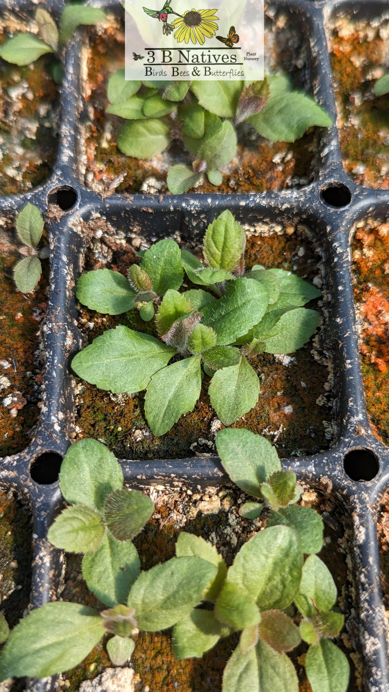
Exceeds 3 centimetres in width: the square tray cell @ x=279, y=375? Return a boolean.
true

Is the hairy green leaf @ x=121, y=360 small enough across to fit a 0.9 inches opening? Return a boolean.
true

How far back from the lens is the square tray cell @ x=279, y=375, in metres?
0.099 metres

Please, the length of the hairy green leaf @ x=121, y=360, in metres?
0.017 metres

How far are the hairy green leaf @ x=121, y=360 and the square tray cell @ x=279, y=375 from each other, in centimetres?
2.6 centimetres

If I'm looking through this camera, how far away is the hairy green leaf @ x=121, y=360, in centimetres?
9.5 centimetres

